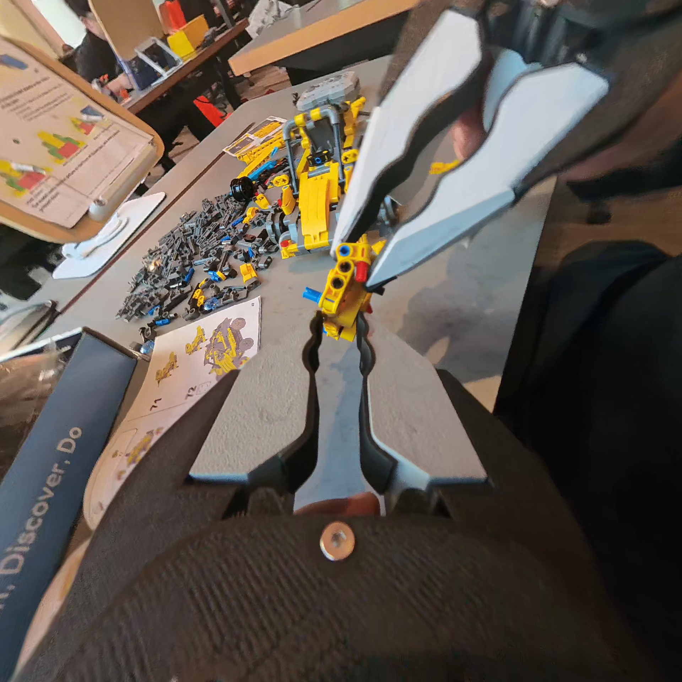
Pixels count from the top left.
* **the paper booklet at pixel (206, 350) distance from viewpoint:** 0.268 m.
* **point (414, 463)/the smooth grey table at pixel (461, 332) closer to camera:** Point (414, 463).
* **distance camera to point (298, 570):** 0.046 m.
